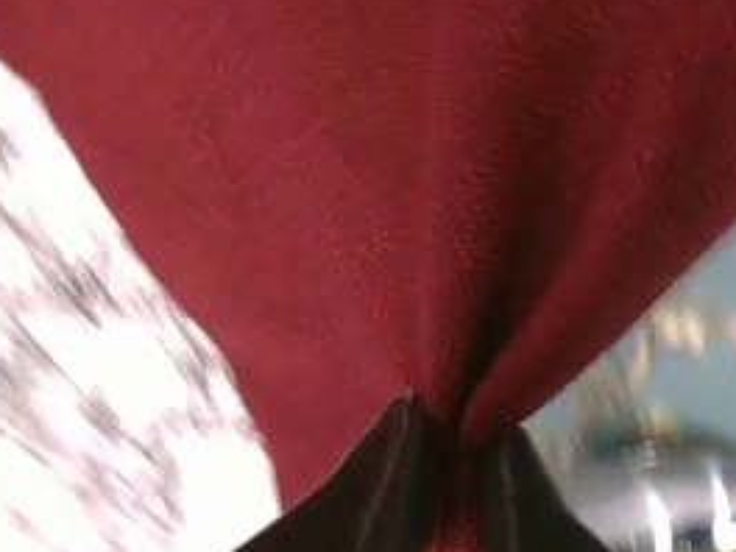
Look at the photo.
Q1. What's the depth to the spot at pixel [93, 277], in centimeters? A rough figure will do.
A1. 26 cm

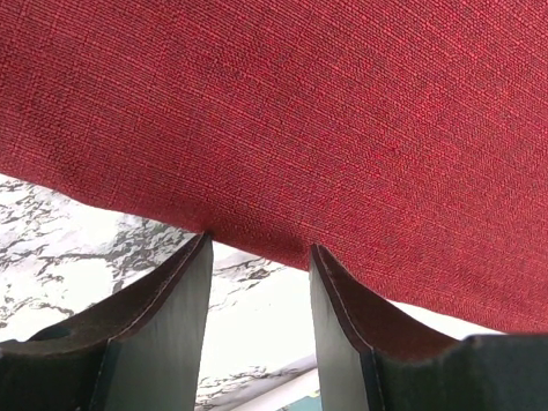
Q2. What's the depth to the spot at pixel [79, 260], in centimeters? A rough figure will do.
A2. 16 cm

